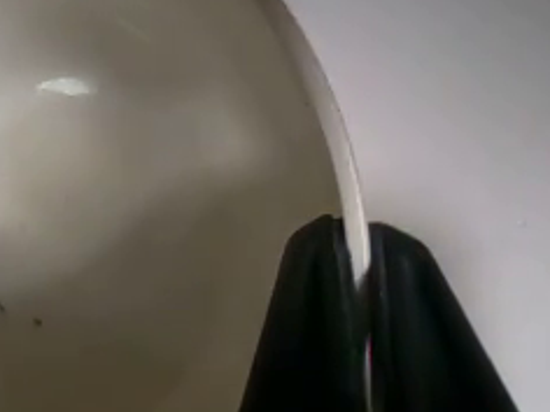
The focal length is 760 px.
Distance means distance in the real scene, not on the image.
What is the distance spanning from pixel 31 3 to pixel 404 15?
88 millimetres

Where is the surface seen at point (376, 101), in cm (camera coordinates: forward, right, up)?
(19.2, 2.5, 2.6)

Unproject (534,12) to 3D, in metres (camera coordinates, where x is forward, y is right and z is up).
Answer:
(0.185, 0.063, 0.046)

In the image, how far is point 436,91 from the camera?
0.189m

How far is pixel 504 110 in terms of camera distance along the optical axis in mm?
183

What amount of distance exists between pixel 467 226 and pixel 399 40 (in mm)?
50

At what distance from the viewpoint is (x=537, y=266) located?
17.3 centimetres

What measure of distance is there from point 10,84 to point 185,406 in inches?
3.46

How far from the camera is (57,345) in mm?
187

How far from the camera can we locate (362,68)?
194 millimetres

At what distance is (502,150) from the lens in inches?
7.13

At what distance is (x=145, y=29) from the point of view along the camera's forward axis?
0.170m

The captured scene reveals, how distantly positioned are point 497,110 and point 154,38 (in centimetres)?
8.1

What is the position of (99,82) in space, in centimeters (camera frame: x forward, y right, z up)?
(18.5, -4.1, 2.9)

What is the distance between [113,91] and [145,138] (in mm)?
13

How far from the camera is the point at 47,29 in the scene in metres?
0.179

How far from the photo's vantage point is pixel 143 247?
18.4 centimetres
